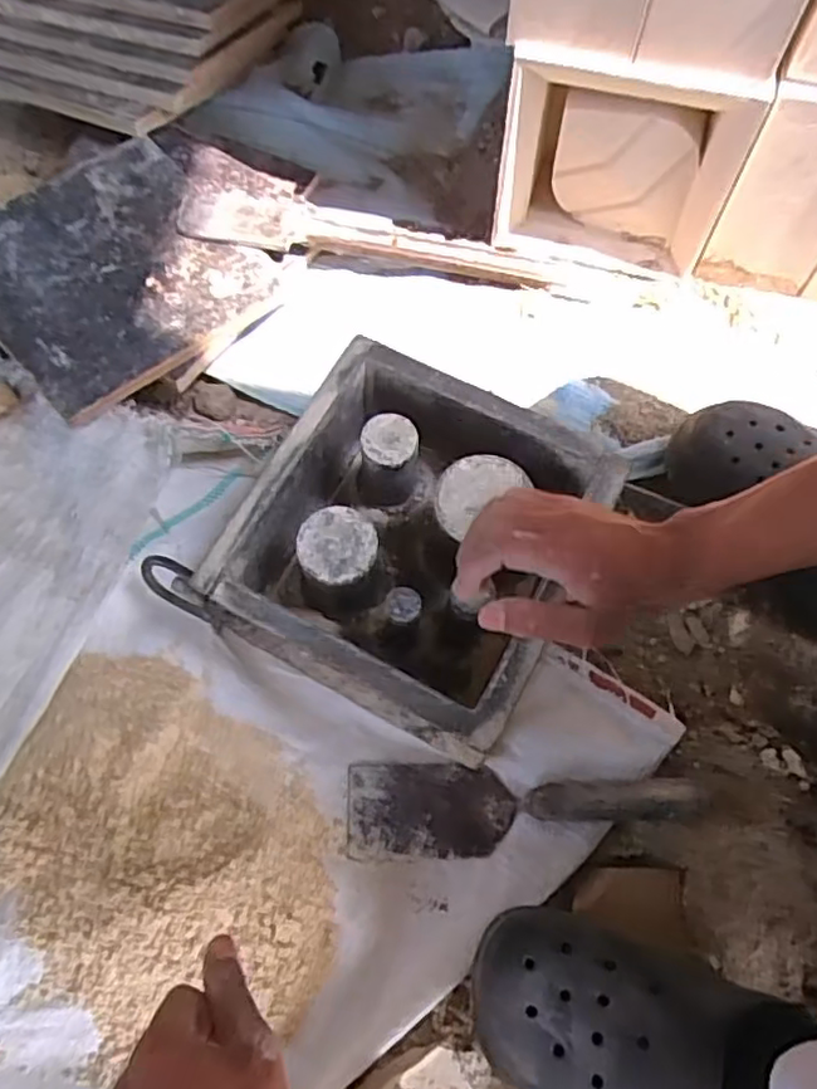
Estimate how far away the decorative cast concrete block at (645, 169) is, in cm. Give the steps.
Opposite edges: (508, 95), (762, 128)
Real size ≈ 23.5 cm
Size in pixels = √((762 − 508)² + (128 − 95)²) = 256 px
Focal length ≈ 740 px
Distance = focal length × real size / size in pixels = 740 × 23.5 / 256 = 67.9 cm
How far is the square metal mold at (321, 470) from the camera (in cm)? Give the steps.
Opposite edges: (145, 560), (491, 749)
Real size ≈ 30.7 cm
Size in pixels = √((491 − 145)² + (749 − 560)²) = 394 px
Distance = focal length × real size / size in pixels = 740 × 30.7 / 394 = 57.7 cm
